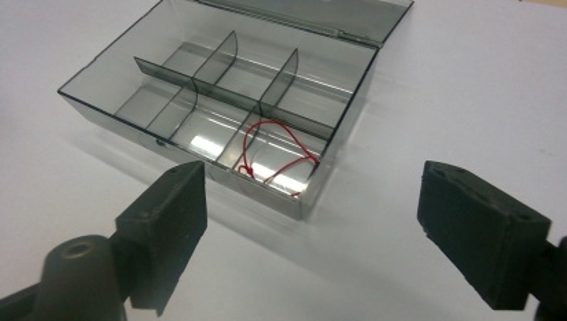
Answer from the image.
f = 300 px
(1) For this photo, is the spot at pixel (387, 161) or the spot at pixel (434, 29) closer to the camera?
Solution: the spot at pixel (387, 161)
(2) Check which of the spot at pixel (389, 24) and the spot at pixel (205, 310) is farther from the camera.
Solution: the spot at pixel (389, 24)
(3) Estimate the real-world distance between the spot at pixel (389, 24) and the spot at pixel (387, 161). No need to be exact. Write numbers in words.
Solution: six inches
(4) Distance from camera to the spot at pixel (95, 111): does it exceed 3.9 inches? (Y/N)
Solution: Y
